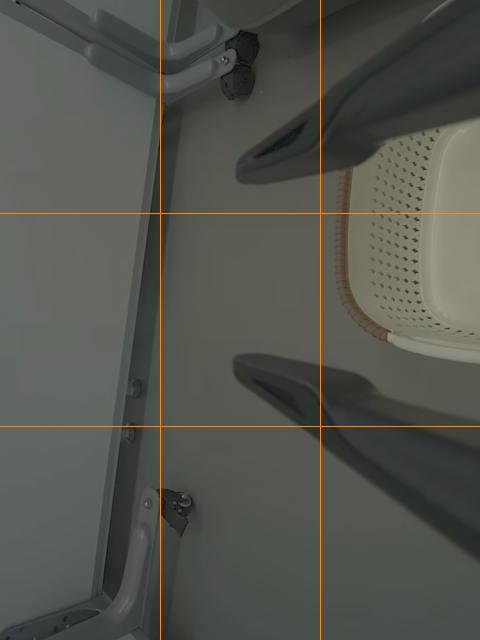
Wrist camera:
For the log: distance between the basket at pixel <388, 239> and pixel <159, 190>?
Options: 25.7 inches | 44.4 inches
25.7 inches

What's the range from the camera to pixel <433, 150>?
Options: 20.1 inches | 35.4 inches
20.1 inches

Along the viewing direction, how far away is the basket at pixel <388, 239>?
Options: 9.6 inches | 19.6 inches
19.6 inches

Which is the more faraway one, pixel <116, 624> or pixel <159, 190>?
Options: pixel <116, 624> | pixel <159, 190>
pixel <159, 190>

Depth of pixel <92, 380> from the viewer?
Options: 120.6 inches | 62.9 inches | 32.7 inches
32.7 inches

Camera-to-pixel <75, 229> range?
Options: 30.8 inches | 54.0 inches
30.8 inches

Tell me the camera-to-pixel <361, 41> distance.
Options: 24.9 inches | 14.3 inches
24.9 inches

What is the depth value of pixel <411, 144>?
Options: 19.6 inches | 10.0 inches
19.6 inches

